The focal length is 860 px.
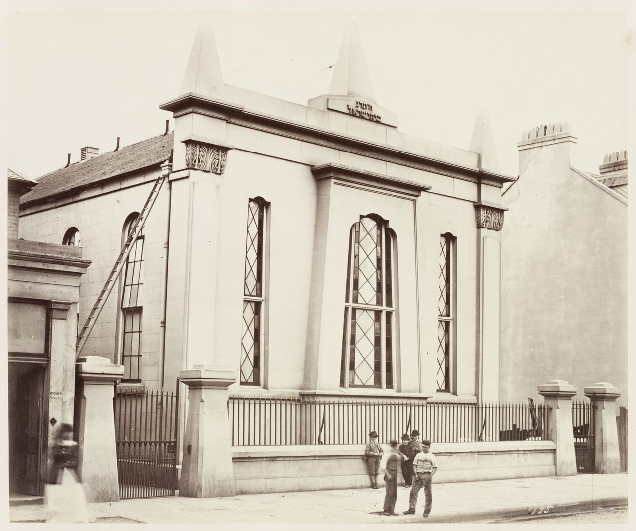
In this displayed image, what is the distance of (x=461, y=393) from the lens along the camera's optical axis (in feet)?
86.1

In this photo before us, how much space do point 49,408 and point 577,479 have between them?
46.0 ft

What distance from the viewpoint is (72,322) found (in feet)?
54.1

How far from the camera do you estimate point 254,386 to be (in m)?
21.2

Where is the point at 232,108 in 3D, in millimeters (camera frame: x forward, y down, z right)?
(20594, -3759, -2045)

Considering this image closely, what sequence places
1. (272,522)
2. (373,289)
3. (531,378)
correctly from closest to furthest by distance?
1. (272,522)
2. (373,289)
3. (531,378)

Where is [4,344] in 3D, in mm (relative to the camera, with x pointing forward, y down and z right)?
(14055, 1287, -5110)

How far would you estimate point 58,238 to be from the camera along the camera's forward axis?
2556 centimetres

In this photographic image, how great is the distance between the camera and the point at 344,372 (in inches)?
891

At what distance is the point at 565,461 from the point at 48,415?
46.7 ft

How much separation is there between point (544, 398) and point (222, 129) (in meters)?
11.5

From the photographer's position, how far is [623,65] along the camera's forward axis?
1570 cm

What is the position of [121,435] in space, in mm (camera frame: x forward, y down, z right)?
(21359, 4218, -4864)

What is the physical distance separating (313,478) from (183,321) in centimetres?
467

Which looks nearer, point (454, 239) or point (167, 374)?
point (167, 374)

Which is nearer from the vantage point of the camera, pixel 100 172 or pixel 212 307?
pixel 212 307

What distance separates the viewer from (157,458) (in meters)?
17.4

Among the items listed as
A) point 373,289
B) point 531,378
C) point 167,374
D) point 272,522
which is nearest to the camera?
point 272,522

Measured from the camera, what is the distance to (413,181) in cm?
2462

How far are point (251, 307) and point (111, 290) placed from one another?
349cm

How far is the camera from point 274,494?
682 inches

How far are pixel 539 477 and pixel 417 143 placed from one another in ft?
33.0
